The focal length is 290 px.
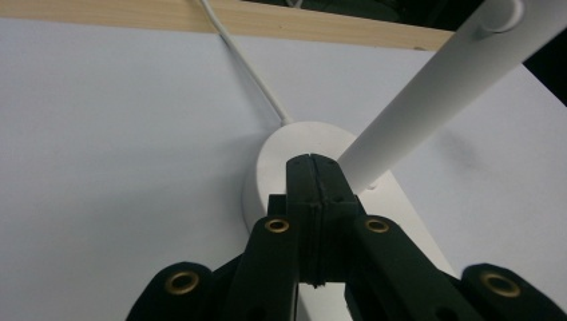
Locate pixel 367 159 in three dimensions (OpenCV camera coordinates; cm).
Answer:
(3.9, 0.0, 13.7)

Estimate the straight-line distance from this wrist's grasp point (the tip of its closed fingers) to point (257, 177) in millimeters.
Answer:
47

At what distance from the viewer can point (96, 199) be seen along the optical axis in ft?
0.486

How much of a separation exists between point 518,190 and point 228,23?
0.354 meters

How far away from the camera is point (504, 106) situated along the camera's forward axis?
41.1 cm

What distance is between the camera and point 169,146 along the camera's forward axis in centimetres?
17.9

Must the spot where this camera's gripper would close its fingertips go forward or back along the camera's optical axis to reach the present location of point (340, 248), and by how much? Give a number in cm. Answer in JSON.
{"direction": "back", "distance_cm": 3.6}

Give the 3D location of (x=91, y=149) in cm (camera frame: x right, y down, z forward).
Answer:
(-10.7, -0.7, 16.1)

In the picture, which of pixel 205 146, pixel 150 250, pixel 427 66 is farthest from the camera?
pixel 205 146

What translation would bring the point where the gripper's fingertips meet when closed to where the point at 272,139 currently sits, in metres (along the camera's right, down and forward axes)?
(-0.016, -0.020, 0.059)

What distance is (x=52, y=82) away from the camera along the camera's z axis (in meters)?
0.174

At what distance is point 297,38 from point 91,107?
0.242 metres

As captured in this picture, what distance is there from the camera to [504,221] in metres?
0.267

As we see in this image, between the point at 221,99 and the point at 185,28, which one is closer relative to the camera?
the point at 221,99

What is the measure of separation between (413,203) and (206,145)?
0.168 meters

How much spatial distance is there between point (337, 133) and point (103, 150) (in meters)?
0.143

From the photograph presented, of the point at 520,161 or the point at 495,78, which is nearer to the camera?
the point at 495,78

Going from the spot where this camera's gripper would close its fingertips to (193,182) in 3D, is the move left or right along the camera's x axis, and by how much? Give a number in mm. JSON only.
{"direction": "left", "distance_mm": 63}

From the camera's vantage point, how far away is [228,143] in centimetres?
19.7

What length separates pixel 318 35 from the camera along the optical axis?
36.4 cm

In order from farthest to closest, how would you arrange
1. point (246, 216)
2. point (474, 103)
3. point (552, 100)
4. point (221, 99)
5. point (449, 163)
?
point (552, 100) → point (474, 103) → point (449, 163) → point (221, 99) → point (246, 216)

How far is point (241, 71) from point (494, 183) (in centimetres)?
27.4

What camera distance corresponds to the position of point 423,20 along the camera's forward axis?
146.7 cm

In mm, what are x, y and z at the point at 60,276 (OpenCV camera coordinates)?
(-98, 51, 127)

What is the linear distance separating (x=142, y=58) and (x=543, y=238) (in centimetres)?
38.6

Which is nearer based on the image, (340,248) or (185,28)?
(340,248)

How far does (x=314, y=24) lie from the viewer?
0.376 meters
